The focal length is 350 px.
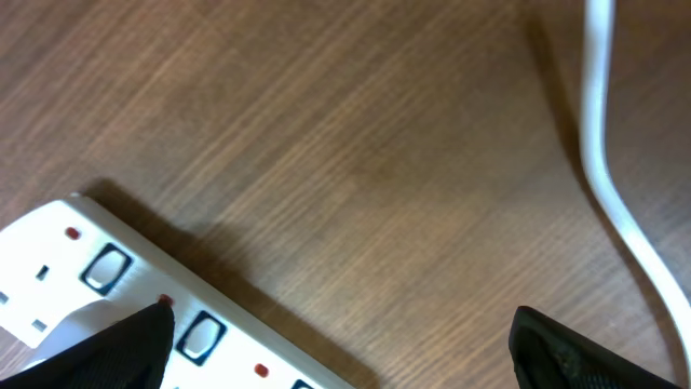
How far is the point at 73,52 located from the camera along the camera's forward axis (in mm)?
177

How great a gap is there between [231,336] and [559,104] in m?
0.183

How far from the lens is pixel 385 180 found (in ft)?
0.550

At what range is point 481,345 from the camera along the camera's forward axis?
0.169 m

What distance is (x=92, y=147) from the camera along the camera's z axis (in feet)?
0.587

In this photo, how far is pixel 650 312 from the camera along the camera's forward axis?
161mm

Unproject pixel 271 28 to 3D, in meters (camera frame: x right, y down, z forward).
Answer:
(-0.034, -0.079, 0.168)

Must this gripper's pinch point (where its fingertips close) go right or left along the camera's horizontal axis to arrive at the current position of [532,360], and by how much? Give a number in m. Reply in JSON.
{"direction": "right", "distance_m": 0.047}

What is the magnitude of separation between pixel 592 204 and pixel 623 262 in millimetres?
31

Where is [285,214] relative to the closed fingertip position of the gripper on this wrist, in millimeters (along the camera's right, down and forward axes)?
(-28, -24, 78)

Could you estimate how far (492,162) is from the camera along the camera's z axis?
163 mm

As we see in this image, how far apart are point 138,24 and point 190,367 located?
16.6cm

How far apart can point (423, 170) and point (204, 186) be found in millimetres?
108

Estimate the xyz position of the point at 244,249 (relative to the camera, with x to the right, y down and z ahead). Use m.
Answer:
(-0.049, 0.028, 0.175)

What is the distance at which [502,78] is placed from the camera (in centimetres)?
16.0

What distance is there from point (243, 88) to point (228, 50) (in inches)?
0.78

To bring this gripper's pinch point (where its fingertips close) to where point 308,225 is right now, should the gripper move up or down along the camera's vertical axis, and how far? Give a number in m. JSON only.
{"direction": "up", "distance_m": 0.019}

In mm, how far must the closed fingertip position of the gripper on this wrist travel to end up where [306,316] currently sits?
86

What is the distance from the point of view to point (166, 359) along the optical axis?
9.3cm

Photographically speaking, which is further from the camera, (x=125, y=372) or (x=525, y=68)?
(x=525, y=68)

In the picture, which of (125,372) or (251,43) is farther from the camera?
(251,43)

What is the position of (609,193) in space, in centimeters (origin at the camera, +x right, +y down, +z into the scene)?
(12.2, 0.0, 15.8)

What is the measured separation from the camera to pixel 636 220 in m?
0.159

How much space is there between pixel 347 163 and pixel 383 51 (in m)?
0.055
